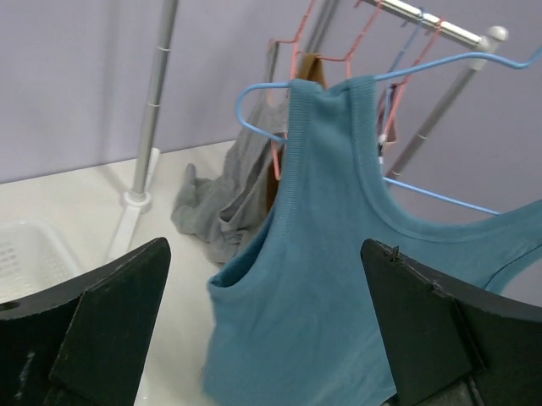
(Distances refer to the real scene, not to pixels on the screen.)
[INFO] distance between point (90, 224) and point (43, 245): 152 mm
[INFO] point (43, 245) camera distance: 501 mm
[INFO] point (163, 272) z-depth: 143 mm
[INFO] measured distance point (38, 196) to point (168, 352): 413 mm
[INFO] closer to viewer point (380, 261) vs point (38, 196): point (380, 261)
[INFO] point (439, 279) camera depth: 98 mm
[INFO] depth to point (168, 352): 532 mm
